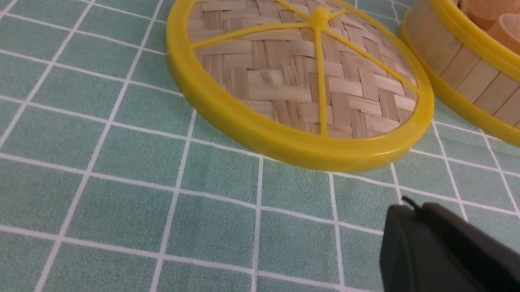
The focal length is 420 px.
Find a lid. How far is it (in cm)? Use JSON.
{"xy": [304, 68], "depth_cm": 29.8}
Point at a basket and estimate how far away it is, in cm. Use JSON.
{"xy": [462, 73], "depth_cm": 34.9}
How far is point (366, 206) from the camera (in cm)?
26.3
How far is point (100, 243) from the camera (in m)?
0.202
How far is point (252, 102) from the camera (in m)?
0.273
